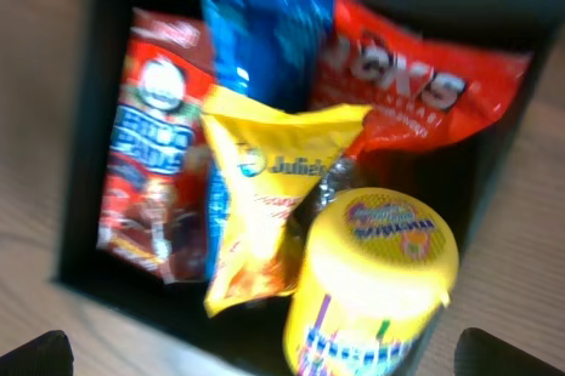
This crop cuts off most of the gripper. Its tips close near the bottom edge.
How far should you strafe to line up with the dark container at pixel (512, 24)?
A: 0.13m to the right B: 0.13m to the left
A
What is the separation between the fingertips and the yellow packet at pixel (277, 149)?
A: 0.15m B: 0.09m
B
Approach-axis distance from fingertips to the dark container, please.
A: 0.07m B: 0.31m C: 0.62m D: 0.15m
D
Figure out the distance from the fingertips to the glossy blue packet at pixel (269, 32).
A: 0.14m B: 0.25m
A
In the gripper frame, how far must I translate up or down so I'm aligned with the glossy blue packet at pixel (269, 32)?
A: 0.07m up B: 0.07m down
A
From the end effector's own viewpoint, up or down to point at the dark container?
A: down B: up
B
